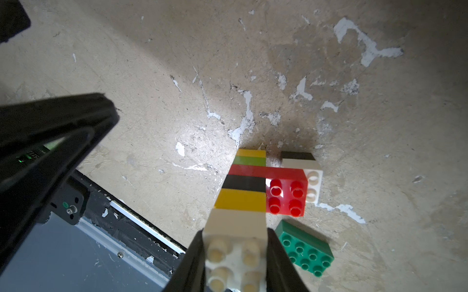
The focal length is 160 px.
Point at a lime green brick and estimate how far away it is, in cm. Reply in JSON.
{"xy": [259, 161], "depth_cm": 15.7}
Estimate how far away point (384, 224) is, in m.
0.18
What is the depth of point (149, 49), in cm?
18.0
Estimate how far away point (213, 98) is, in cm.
18.1
